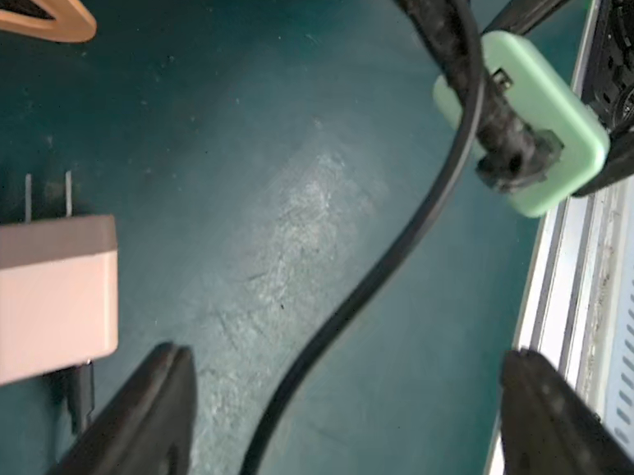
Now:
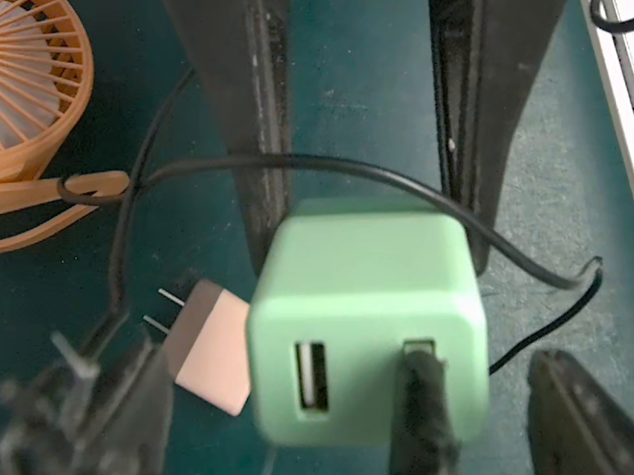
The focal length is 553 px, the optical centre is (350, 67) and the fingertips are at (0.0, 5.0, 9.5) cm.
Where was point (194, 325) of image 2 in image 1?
[44, 251]
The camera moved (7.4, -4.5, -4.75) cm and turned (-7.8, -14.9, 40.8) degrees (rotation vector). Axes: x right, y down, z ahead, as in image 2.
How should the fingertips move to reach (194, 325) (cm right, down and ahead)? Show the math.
Match in image 1: (44, 251)
Lens distortion: small
Without the rotation = (44, 251) rotated by (7.8, 14.9, -40.8) degrees = (353, 256)
Shift in x = 353 - 194 = 159 px
Pixels from centre = 353 - 350 = 3 px
Depth = (focal length * move right - pixels from centre * move ahead) / shift = (553 * 7.4 - 3 * (-4.75)) / 159 = (4092.2 - (-14.25)) / 159 = 4106.45 / 159 = 25.8 cm
Right of the camera ~ -7.3 cm
Down from the camera ~ 11.3 cm
From the fingertips = (right, down, depth) - fingertips = (-7.3, 11.3, 25.8) - (0.0, 5.0, 9.5) = (-7.3, 6.3, 16.3) cm
Would closing now pinch that exact spot? no
